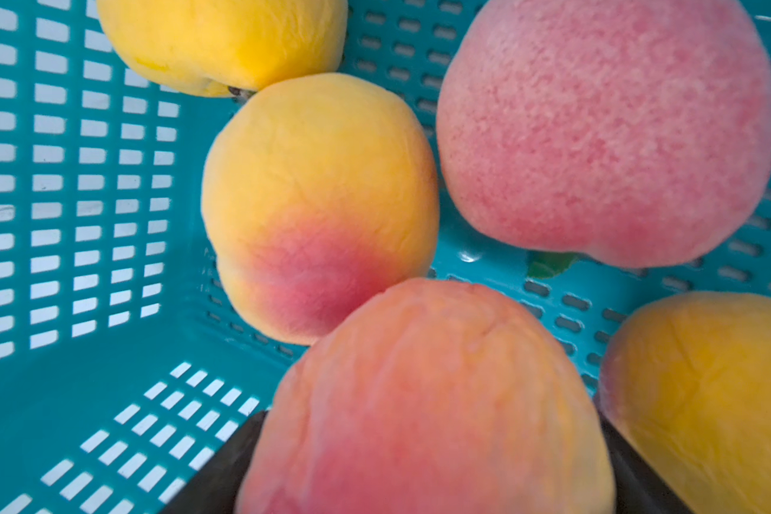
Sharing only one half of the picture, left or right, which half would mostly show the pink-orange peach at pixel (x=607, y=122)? right
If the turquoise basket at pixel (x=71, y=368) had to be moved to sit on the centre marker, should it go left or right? right
